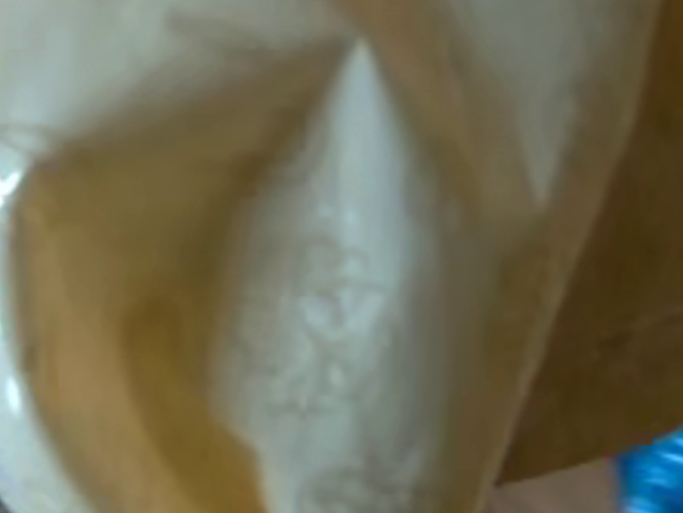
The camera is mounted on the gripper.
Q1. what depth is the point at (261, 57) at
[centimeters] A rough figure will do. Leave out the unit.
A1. 7

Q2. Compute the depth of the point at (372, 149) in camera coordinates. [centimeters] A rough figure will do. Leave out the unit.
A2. 7

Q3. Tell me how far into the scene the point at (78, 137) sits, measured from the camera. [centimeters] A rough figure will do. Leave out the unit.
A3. 7

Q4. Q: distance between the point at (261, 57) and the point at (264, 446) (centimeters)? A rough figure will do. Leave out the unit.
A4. 3

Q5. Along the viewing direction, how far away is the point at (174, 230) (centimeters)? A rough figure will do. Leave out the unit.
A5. 7

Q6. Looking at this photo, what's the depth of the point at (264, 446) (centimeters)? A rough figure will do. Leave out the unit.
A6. 7

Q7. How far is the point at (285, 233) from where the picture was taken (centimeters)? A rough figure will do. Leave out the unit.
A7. 7

